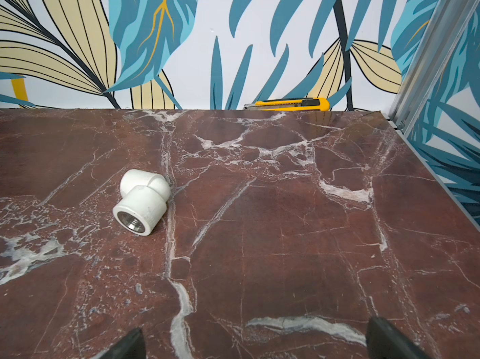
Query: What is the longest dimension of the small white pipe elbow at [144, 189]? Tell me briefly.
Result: Roughly 6 cm at its longest.
